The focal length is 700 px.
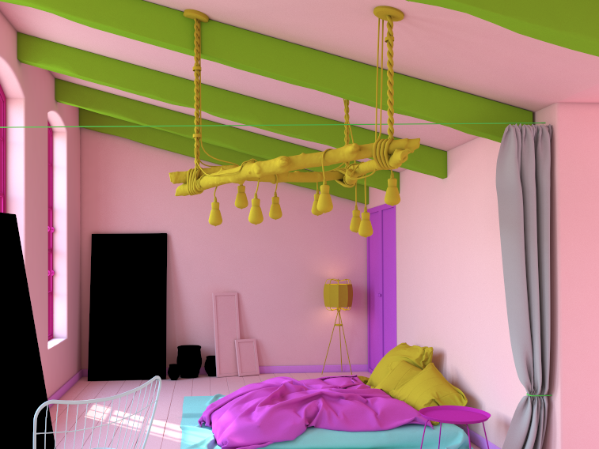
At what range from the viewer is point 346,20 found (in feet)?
15.5

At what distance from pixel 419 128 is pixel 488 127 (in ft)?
4.71

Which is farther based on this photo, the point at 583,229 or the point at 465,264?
the point at 465,264

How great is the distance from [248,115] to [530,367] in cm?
376

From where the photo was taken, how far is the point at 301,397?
6.64m

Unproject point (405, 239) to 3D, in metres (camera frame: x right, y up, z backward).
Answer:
(1.36, -0.19, -9.15)

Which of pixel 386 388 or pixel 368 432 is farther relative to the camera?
pixel 386 388

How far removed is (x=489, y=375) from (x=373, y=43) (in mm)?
3250

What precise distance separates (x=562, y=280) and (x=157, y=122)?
18.4 feet

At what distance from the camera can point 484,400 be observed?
6.58m

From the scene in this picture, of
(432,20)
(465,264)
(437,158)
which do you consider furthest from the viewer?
(437,158)

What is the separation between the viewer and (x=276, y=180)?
5421mm

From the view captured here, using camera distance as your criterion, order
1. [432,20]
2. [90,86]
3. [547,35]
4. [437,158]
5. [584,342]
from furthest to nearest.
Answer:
[90,86], [437,158], [584,342], [432,20], [547,35]

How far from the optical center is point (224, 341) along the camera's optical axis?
35.0 feet

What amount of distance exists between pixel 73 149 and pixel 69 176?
538mm

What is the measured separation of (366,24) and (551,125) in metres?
1.69

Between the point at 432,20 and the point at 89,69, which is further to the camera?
the point at 89,69

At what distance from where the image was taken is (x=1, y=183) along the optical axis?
23.6ft

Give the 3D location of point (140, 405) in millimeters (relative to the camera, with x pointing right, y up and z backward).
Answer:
(-1954, -2223, -8458)

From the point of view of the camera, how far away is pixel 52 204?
9581 millimetres

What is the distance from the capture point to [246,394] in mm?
7360

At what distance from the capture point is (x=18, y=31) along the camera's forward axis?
7050 mm

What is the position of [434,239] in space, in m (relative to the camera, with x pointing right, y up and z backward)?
(1.52, -0.18, -8.04)
